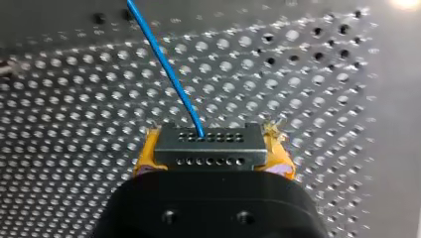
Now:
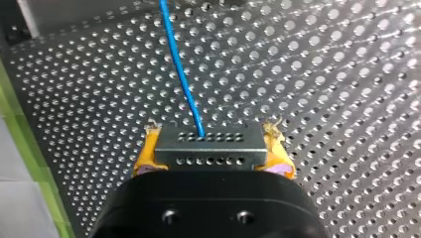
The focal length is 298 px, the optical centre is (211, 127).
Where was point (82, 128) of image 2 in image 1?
out of view
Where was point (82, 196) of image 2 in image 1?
out of view
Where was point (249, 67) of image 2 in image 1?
[33, 129]
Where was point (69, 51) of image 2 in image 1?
out of view
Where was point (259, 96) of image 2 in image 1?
[45, 154]
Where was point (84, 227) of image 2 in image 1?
out of view
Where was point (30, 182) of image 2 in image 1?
out of view
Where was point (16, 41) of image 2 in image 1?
out of view
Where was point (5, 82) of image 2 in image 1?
out of view
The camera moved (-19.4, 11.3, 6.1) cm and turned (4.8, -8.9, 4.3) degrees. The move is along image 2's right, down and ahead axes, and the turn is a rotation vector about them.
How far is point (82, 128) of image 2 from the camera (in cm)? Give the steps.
Same point in image 1: out of view, so can't triangulate
Depth: about 44.1 cm
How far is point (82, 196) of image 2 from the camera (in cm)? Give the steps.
Same point in image 1: out of view, so can't triangulate
Depth: about 49.2 cm
